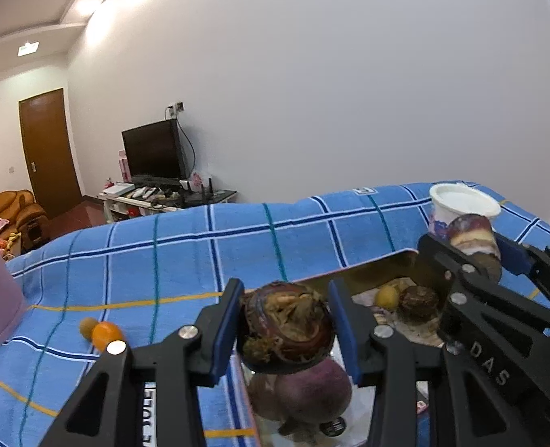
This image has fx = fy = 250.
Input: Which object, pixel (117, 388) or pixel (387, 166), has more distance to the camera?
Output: pixel (387, 166)
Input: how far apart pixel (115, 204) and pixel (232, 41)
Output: approx. 173.6 centimeters
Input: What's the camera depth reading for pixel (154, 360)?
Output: approx. 6.7 centimeters
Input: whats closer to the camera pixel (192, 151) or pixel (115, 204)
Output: pixel (192, 151)
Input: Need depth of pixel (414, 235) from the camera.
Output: approx. 32.0 centimeters
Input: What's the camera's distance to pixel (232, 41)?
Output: approx. 117.6 centimeters
